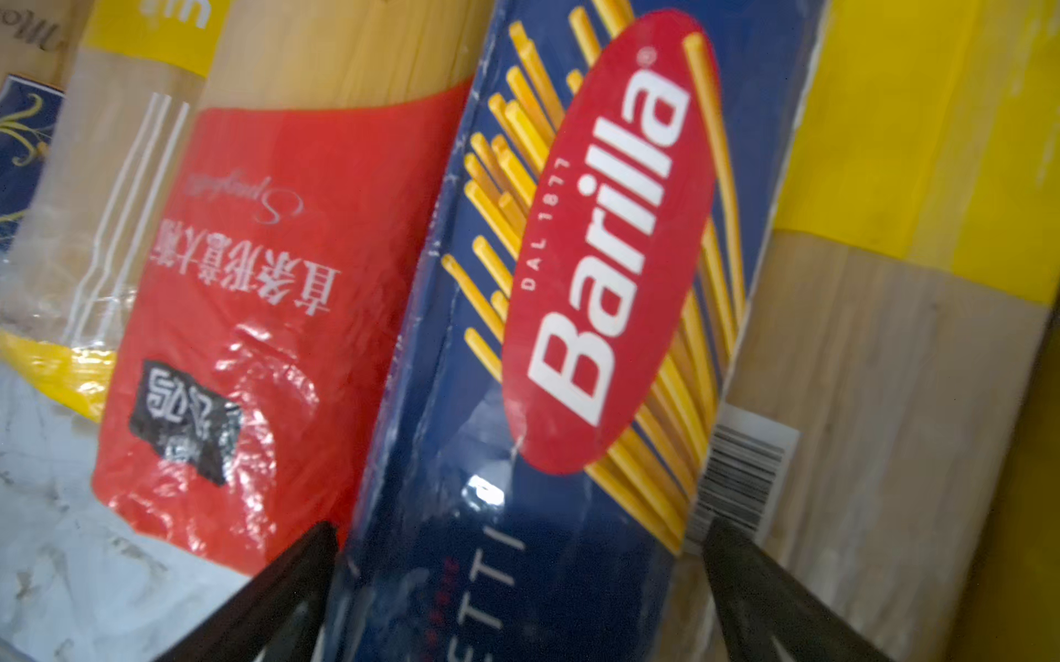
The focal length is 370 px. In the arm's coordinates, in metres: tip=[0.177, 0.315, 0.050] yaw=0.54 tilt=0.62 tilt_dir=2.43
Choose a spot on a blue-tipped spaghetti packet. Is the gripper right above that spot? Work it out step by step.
Blue-tipped spaghetti packet: pixel (591, 258)
Spot straight below the gripper: (517, 540)
Offset right in the picture ≈ 0.020 m
Offset up in the picture ≈ 0.059 m
Picture right, in the arm's axes = (cos(yaw), sin(yaw)) = (cos(0.54), sin(0.54)) = (0.858, 0.514)
Picture up, in the arm's axes = (-sin(yaw), cos(yaw)) = (-0.514, 0.858)
Move = offset right · picture right + offset up · picture up = 0.020 · (0.858, 0.514) + 0.059 · (-0.514, 0.858) = (-0.013, 0.061) m
Target = tip + move = (0.177, 0.315) + (-0.013, 0.061) = (0.164, 0.376) m
Length of the move = √((-0.013)² + 0.061²) = 0.062 m
Lined up (within 0.02 m)? 0.062 ≥ 0.02, so no
